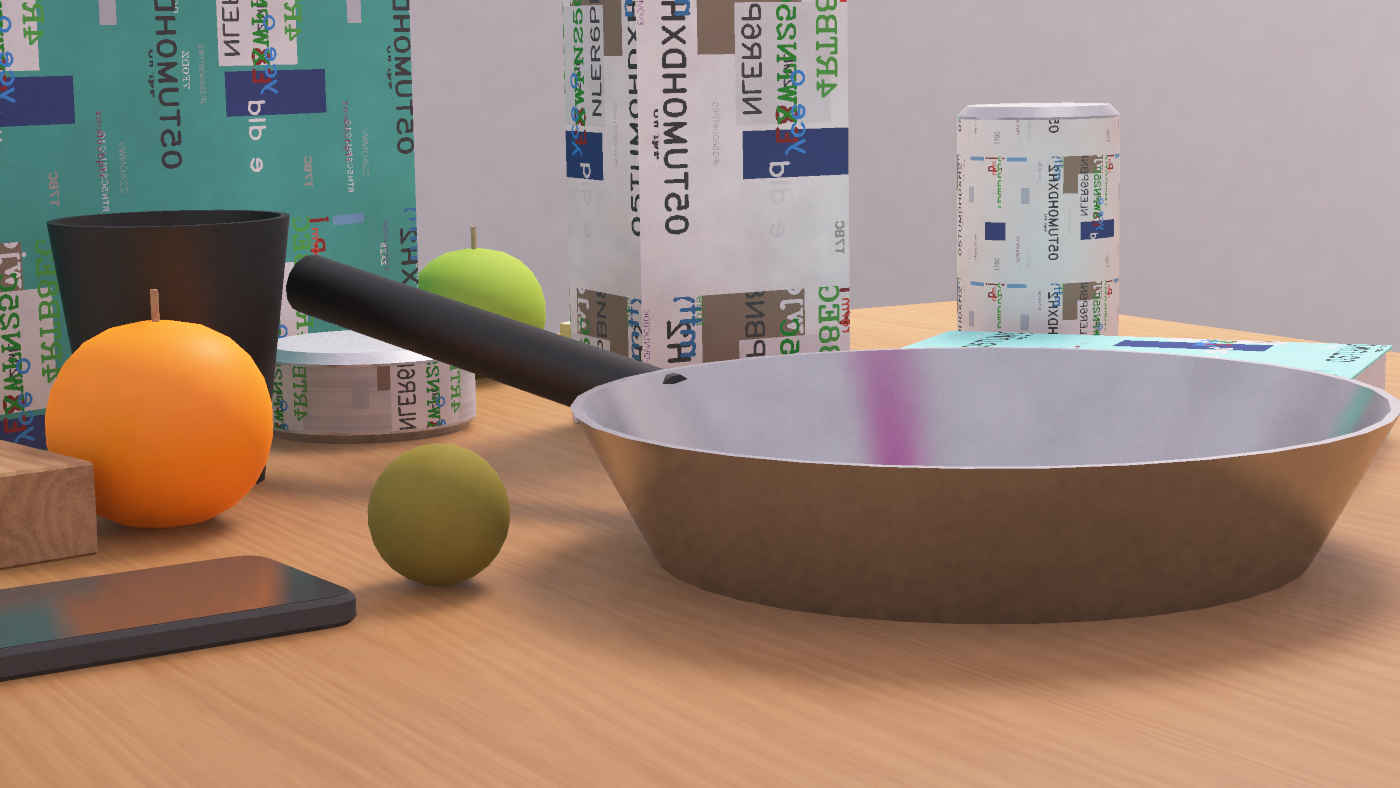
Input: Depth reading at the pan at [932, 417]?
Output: 828 mm
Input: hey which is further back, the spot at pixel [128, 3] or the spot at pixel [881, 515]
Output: the spot at pixel [128, 3]
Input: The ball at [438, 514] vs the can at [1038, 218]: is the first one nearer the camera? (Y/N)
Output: Y
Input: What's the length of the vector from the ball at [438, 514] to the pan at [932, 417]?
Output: 220 mm
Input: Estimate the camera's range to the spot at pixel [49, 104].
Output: 923 mm
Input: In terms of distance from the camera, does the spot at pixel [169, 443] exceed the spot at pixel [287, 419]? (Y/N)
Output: N
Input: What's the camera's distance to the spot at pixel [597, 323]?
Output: 952 mm
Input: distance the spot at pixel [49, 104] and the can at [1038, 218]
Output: 385 mm
